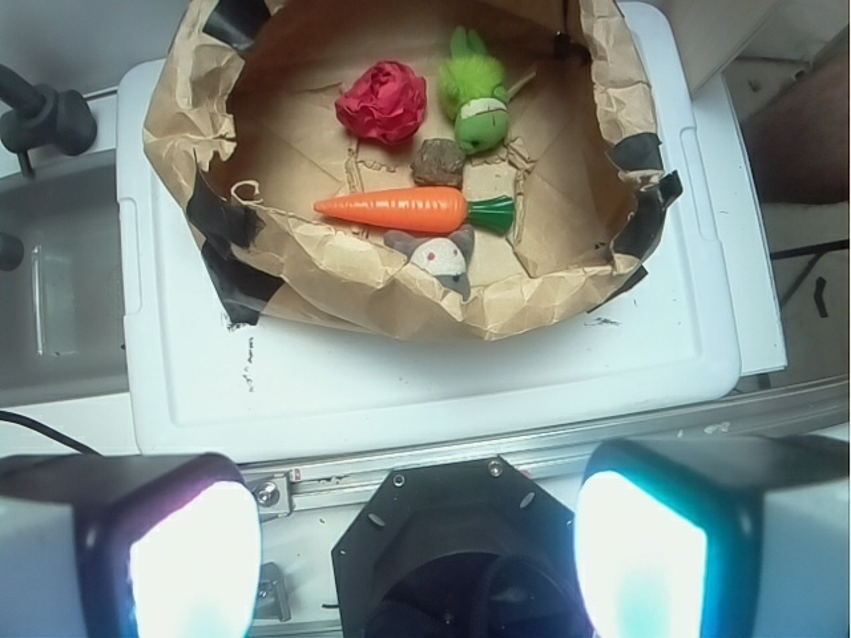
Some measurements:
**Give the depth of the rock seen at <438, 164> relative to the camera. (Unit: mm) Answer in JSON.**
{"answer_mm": 279}

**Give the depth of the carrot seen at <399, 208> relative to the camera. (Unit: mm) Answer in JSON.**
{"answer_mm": 276}

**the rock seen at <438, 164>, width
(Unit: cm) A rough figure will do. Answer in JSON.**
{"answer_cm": 3}

